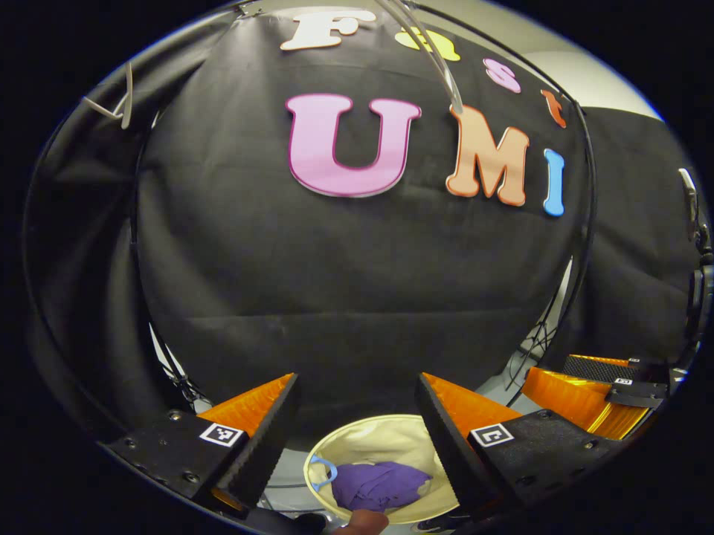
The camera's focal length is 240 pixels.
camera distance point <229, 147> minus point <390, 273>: -169 millimeters
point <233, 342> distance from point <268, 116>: 570 millimeters
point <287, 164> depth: 435 millimeters
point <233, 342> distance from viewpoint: 454 millimeters
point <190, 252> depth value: 397 millimeters
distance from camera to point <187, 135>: 329 millimeters
